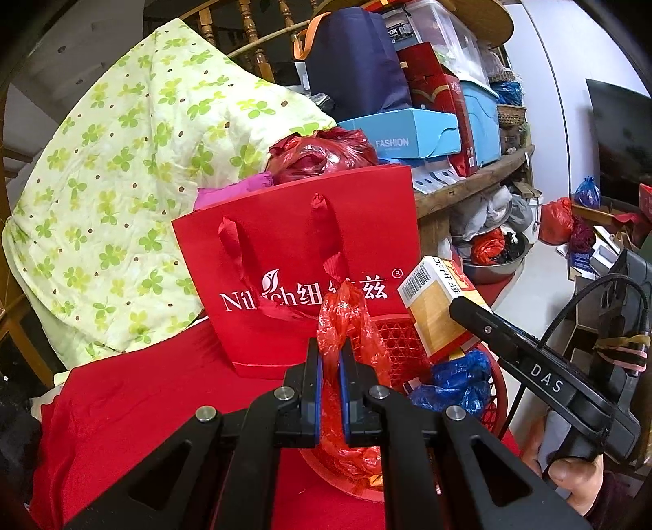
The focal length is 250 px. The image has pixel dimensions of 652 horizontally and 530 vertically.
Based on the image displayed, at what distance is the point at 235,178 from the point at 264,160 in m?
0.14

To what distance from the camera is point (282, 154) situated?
1.359 ft

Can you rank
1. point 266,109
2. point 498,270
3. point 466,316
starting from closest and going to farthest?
point 466,316, point 266,109, point 498,270

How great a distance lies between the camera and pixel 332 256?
30.0 centimetres

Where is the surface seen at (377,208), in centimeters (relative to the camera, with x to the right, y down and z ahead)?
(5.8, -8.0, 27.2)

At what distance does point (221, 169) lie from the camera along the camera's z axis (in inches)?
22.89

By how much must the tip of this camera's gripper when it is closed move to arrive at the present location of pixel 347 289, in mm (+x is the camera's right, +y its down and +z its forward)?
(12, -29, 9)

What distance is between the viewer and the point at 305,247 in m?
0.31

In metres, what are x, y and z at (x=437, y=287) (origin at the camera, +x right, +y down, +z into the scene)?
(0.088, 0.006, 0.184)

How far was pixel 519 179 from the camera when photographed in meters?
1.34

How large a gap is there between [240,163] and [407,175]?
47.1 cm

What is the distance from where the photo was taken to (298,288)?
34.4cm

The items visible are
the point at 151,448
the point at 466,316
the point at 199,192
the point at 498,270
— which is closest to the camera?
the point at 466,316

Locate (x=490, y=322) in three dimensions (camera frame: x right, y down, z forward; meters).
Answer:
(0.104, 0.027, 0.133)

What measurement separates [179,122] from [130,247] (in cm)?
51.4

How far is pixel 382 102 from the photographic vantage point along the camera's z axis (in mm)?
493

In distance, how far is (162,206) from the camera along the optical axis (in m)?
0.78

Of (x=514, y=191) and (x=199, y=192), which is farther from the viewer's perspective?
(x=514, y=191)

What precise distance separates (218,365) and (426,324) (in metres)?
0.49

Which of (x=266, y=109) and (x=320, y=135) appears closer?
(x=320, y=135)

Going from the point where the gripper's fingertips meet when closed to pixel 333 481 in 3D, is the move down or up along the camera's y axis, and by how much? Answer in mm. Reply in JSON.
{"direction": "down", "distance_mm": 137}

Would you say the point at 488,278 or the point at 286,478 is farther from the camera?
the point at 488,278

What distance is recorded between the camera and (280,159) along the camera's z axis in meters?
0.41

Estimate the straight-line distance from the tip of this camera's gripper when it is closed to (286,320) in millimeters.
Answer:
252

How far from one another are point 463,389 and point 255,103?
0.72 meters

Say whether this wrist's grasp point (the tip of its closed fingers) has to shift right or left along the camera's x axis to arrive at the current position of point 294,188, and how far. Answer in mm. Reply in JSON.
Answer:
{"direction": "left", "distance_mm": 35}

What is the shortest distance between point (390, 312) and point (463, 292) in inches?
6.35
